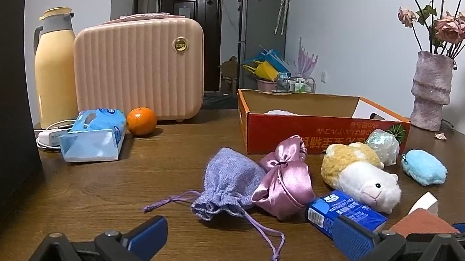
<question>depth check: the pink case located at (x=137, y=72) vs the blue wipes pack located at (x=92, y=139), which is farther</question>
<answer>the pink case</answer>
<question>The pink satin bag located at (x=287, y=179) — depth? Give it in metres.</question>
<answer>0.266 m</answer>
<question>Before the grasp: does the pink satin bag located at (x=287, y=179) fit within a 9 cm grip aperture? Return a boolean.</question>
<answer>true</answer>
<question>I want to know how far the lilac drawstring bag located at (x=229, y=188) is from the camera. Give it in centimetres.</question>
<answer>26.7 cm</answer>
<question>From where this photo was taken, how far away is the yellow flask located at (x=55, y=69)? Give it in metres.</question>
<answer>0.455 m</answer>
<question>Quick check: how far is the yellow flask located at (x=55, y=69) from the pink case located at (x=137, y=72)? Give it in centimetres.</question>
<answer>22.3 cm</answer>
